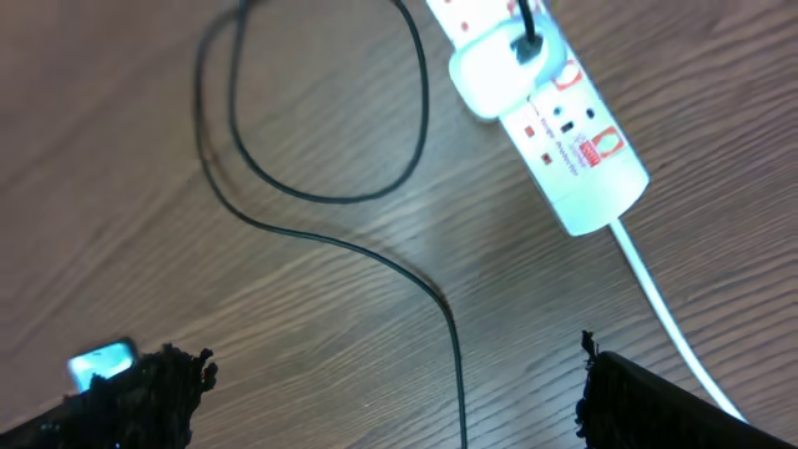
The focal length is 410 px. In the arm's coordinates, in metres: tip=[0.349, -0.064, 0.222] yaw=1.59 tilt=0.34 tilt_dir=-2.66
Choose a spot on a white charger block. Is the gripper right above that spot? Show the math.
White charger block: at (491, 69)
Where the gripper would land: (443, 230)
Gap right in the image ≈ 0.030 m
Gap up in the image ≈ 0.108 m
Image right, in the arm's axes = (cos(yaw), sin(yaw)) = (cos(1.59), sin(1.59)) = (-0.019, 1.000)
Image up, in the arm's axes = (-sin(yaw), cos(yaw)) = (-1.000, -0.019)
Move = gap right · image right + gap up · image up = 0.030 · (-0.019, 1.000) + 0.108 · (-1.000, -0.019) = (-0.109, 0.028) m
Target = tip + move = (0.349, -0.064) + (-0.109, 0.028) = (0.240, -0.036) m
Distance to move = √((-0.109)² + 0.028²) = 0.113 m
Lined up (within 0.02 m)? 0.113 ≥ 0.02, so no
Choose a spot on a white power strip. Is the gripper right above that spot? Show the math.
White power strip: at (562, 137)
Where the gripper would land: (443, 230)
Gap right in the image ≈ 0.081 m
Gap up in the image ≈ 0.069 m
Image right, in the arm's axes = (cos(yaw), sin(yaw)) = (cos(1.59), sin(1.59)) = (-0.019, 1.000)
Image up, in the arm's axes = (-sin(yaw), cos(yaw)) = (-1.000, -0.019)
Move = gap right · image right + gap up · image up = 0.081 · (-0.019, 1.000) + 0.069 · (-1.000, -0.019) = (-0.071, 0.080) m
Target = tip + move = (0.349, -0.064) + (-0.071, 0.080) = (0.278, 0.016) m
Distance to move = √((-0.071)² + 0.080²) = 0.107 m
Lined up (within 0.02 m)? 0.107 ≥ 0.02, so no
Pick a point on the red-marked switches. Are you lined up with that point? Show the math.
Red-marked switches: at (596, 142)
Where the gripper would land: (443, 230)
Gap right in the image ≈ 0.103 m
Gap up in the image ≈ 0.066 m
Image right, in the arm's axes = (cos(yaw), sin(yaw)) = (cos(1.59), sin(1.59)) = (-0.019, 1.000)
Image up, in the arm's axes = (-sin(yaw), cos(yaw)) = (-1.000, -0.019)
Move = gap right · image right + gap up · image up = 0.103 · (-0.019, 1.000) + 0.066 · (-1.000, -0.019) = (-0.068, 0.102) m
Target = tip + move = (0.349, -0.064) + (-0.068, 0.102) = (0.281, 0.038) m
Distance to move = √((-0.068)² + 0.102²) = 0.123 m
Lined up (within 0.02 m)? 0.123 ≥ 0.02, so no
